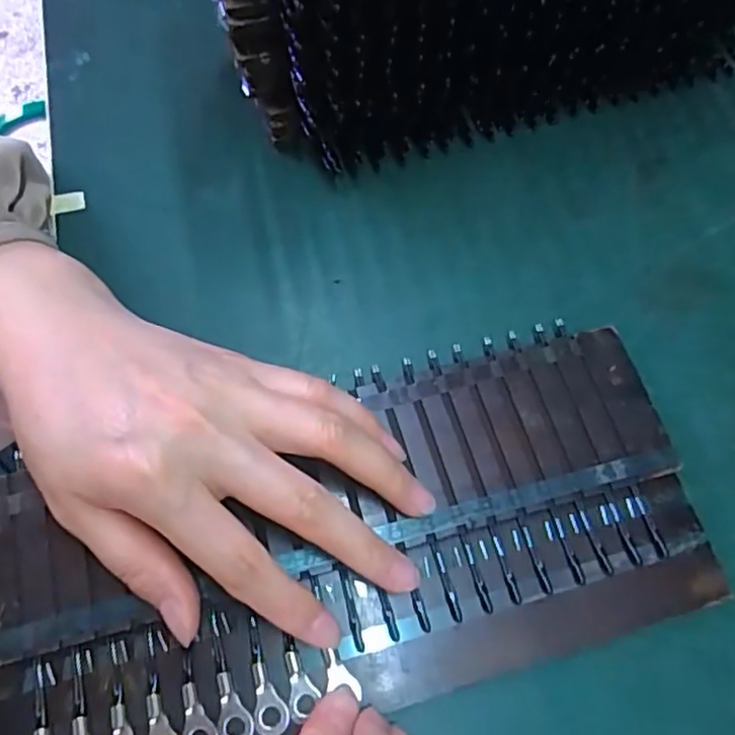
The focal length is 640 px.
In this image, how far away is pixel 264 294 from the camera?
0.939 ft

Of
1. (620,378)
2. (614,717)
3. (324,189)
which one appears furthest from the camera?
(324,189)

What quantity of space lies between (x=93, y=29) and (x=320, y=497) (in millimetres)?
278

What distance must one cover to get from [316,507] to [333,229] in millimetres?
142

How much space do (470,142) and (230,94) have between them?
124 millimetres

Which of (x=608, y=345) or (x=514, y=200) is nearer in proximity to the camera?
(x=608, y=345)

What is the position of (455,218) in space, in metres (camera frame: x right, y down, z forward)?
(0.041, -0.071, 0.303)

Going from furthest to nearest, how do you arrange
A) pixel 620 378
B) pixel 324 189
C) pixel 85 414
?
pixel 324 189, pixel 620 378, pixel 85 414

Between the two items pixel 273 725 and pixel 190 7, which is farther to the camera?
pixel 190 7

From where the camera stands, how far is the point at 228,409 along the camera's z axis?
8.40 inches

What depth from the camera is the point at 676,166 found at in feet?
1.07

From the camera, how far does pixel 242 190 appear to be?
11.91 inches

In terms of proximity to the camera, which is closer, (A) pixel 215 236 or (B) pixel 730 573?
(B) pixel 730 573

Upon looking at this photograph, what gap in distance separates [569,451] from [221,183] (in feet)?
0.65

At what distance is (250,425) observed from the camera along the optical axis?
21.3 cm

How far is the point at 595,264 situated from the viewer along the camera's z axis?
0.30m

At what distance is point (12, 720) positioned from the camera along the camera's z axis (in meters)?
0.21

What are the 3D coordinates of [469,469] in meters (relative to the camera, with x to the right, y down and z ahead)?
(0.039, 0.039, 0.249)

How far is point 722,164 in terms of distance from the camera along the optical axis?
12.97 inches

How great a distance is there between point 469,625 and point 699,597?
0.288 ft

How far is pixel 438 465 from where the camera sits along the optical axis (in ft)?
0.81

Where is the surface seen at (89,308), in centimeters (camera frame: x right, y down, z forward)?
(-10.5, -2.2, 23.2)
